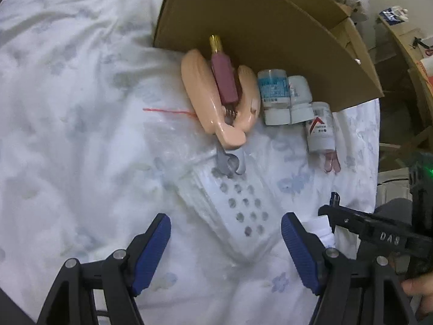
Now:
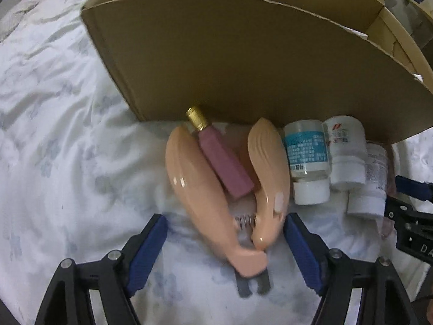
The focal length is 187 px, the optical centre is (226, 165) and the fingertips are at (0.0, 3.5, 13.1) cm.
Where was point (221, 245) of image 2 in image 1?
[212, 123]
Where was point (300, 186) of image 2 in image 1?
[268, 112]
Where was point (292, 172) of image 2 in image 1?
[262, 103]
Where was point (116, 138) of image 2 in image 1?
[137, 51]
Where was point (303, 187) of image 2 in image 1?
[271, 113]
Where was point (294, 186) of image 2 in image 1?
[265, 109]
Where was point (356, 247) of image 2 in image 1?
[306, 169]
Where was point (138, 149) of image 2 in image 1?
[154, 62]
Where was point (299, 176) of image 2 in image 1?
[267, 106]
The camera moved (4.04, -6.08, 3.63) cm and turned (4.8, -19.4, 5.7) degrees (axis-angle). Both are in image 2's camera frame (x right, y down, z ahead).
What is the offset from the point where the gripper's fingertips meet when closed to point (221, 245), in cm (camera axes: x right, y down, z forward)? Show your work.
In image 1: (212, 123)
Lens distortion: small
Without the rotation = (212, 123) rotated by (-4.8, 19.4, -5.7) degrees = (273, 137)
Parallax in y = 137 − 245 = -108 px
Pixels from centre = 137 − 165 = -28 px
Depth = (focal length × move down − pixels from centre × move ahead) ÷ parallax = (187 × (-6.08) − (-28) × 3.63) ÷ (-108) = (-1136.96 − (-101.64)) ÷ (-108) = -1035.32 ÷ (-108) = 9.6 cm
Right of the camera ≈ -0.3 cm
Down from the camera ≈ 4.4 cm
Offset = (right, down, depth) − fingertips = (-0.3, 4.4, 9.6) − (0.0, 3.5, 13.1) = (-0.3, 0.9, -3.5) cm
Between the fingers? maybe
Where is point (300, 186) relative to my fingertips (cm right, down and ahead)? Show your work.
In image 1: (268, 112)
Lens distortion: too large to triangulate
Depth ≈ 11.2 cm
Right of the camera ≈ 4.7 cm
Down from the camera ≈ 1.3 cm
Offset = (right, down, depth) − fingertips = (4.7, 1.3, 11.2) − (0.0, 3.5, 13.1) = (4.7, -2.2, -1.9) cm
Between the fingers? no
